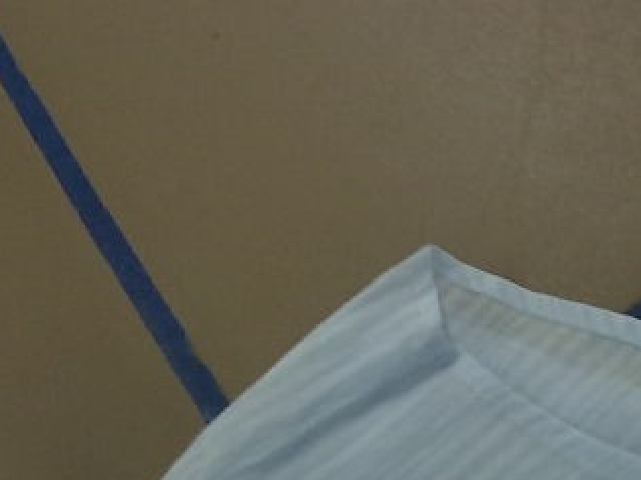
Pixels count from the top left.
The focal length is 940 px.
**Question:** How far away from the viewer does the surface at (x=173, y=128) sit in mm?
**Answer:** 347

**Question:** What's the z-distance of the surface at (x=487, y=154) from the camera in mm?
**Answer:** 292

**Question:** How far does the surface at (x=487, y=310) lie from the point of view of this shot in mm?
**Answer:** 266

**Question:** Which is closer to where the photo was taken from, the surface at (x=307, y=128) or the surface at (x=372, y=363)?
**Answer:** surface at (x=372, y=363)

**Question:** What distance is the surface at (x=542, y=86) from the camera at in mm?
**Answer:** 294

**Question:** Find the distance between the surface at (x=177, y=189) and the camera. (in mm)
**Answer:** 334

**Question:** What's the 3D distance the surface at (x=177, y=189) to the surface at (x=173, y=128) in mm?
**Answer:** 26

